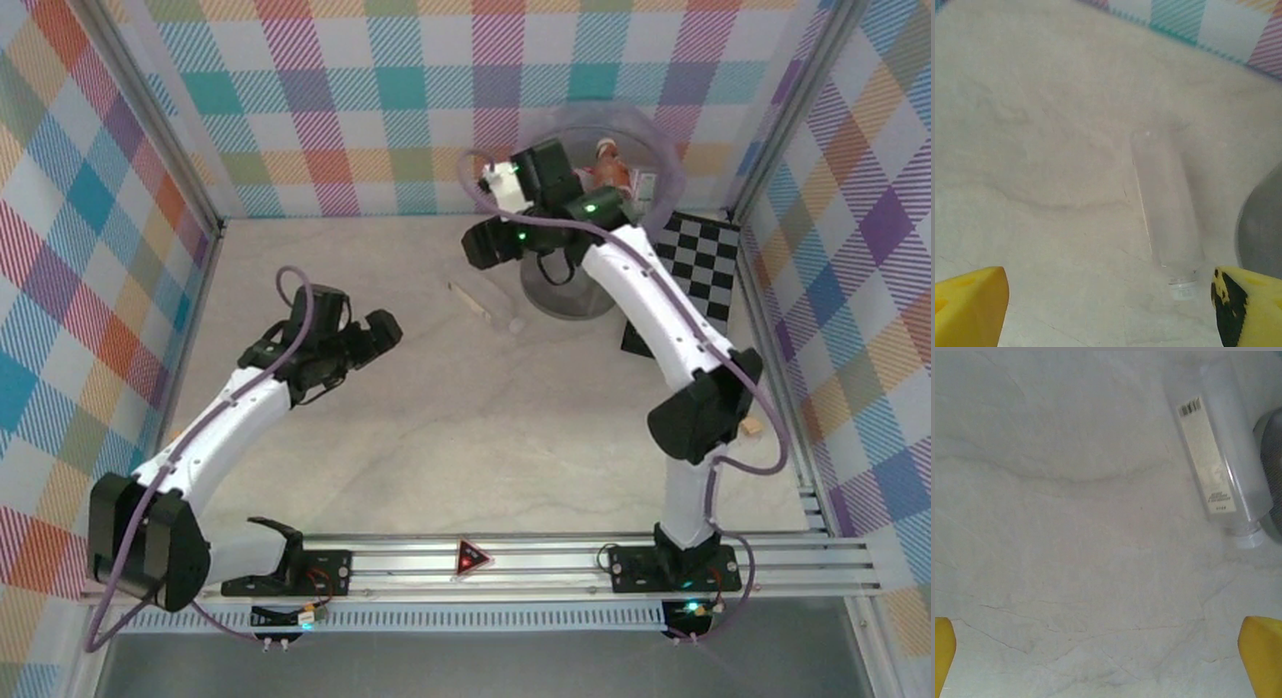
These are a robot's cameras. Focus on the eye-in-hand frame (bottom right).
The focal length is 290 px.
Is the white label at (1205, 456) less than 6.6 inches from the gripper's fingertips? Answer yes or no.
No
